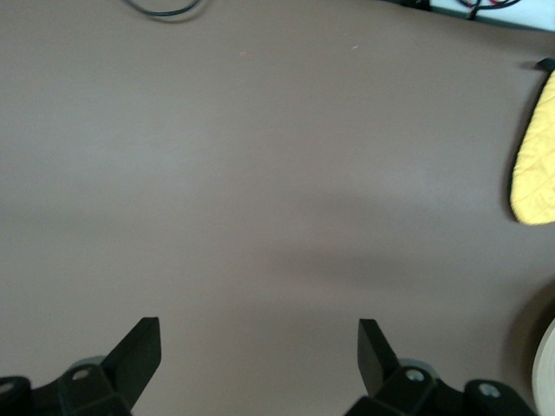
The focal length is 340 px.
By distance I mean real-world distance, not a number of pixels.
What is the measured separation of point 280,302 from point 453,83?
0.404 m

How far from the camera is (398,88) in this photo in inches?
18.69

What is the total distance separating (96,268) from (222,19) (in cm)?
38.4

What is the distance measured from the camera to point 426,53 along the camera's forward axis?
18.60 inches

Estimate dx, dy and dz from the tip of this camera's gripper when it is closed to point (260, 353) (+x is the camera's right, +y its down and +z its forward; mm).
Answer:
(-19, 149, 335)

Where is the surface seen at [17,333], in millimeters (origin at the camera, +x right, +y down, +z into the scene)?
(-371, 172, 471)

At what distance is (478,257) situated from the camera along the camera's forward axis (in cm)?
51.0

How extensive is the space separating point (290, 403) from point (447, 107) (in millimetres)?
500

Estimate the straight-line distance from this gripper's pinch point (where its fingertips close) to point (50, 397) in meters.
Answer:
0.087

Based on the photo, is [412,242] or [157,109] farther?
[412,242]

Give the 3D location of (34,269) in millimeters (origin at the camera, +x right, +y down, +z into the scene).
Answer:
(-343, 80, 464)

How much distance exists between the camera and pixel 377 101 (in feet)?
1.557

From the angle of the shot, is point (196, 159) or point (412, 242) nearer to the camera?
point (196, 159)

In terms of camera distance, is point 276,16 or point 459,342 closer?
point 276,16

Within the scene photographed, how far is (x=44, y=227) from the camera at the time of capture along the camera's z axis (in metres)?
0.459

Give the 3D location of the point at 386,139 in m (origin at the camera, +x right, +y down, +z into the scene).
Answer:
(0.152, -0.103, 0.481)

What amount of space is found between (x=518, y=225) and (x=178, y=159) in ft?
1.691

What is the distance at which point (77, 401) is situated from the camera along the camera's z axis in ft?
0.308

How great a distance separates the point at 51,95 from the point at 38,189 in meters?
0.127

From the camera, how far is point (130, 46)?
0.443m

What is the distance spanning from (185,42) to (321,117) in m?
0.209

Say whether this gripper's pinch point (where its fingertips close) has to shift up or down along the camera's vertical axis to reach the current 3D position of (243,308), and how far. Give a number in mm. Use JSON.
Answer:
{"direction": "down", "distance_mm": 80}

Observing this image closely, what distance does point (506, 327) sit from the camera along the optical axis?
0.526m

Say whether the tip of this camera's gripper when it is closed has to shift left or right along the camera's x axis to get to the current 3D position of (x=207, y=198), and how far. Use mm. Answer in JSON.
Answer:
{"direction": "left", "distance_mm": 91}

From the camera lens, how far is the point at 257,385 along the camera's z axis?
1.657 feet
